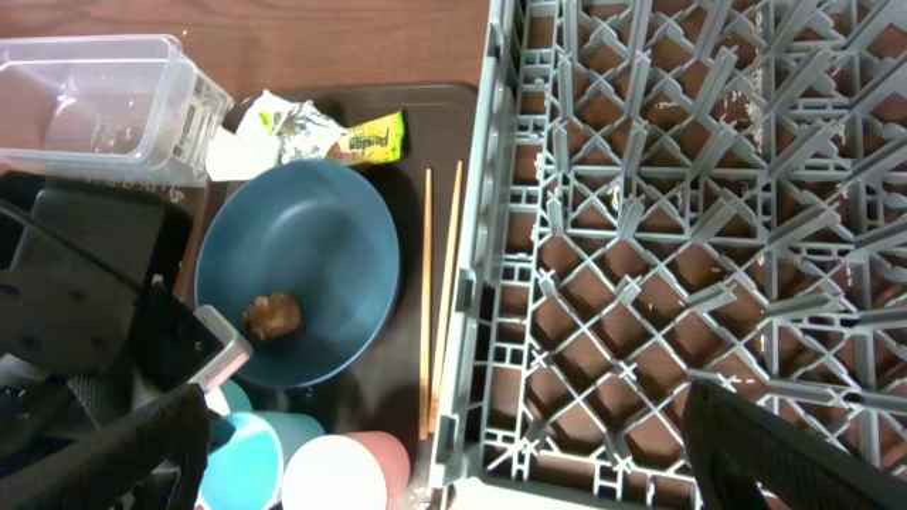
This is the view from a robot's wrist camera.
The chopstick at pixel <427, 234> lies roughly 33.1 cm from the fingertips.
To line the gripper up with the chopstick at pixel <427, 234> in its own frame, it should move 2.2 cm left and 8.9 cm down.
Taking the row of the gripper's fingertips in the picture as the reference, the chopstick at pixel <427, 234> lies above it.
